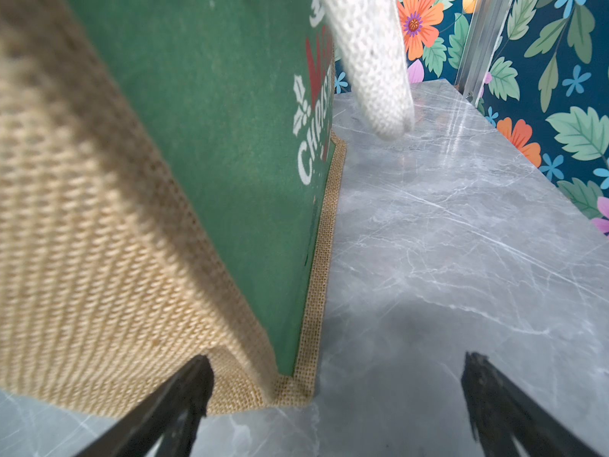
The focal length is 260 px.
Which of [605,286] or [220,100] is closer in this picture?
[220,100]

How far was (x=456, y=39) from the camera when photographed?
0.363 m

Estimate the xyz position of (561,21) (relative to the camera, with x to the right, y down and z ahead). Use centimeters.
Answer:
(28.6, -21.5, 25.7)

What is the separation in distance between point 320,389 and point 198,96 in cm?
15.8

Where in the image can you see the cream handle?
[375,67]

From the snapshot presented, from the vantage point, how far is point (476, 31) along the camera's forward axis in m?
0.348

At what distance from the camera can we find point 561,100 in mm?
268

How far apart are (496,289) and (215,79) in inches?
8.45

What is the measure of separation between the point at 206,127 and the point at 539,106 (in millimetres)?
413

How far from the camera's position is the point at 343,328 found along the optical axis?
0.179 meters

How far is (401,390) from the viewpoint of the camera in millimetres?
151

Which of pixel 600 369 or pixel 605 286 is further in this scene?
pixel 605 286

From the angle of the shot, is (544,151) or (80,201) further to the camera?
(544,151)

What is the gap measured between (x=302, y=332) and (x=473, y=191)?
0.208 meters

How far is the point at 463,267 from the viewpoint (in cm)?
19.5

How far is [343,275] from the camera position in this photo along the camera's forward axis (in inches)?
8.01

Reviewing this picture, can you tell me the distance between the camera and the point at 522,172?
9.83 inches

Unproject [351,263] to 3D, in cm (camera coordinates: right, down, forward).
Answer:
(4.0, 2.7, 21.0)
